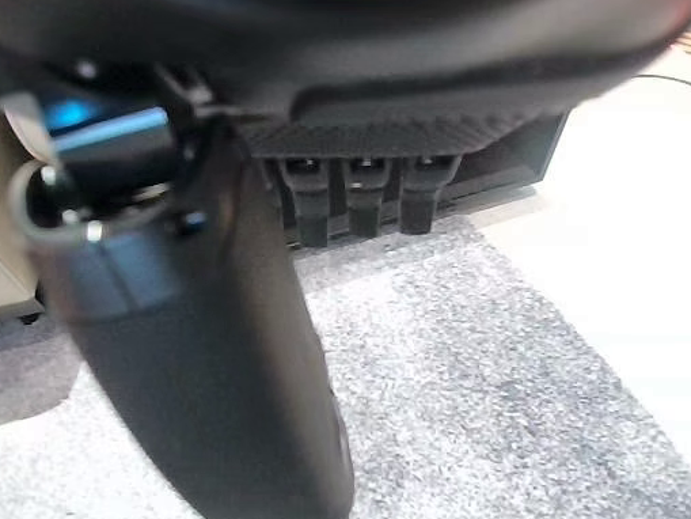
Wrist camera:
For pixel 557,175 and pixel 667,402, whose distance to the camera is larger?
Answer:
Pixel 557,175
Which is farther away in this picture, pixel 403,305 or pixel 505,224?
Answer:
Pixel 505,224
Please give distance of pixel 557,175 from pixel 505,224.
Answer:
0.165m
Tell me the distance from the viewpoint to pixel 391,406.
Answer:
0.458m
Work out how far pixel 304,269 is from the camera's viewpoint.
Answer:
0.606m
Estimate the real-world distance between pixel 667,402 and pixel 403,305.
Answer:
0.302m
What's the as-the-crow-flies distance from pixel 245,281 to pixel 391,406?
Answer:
0.432m
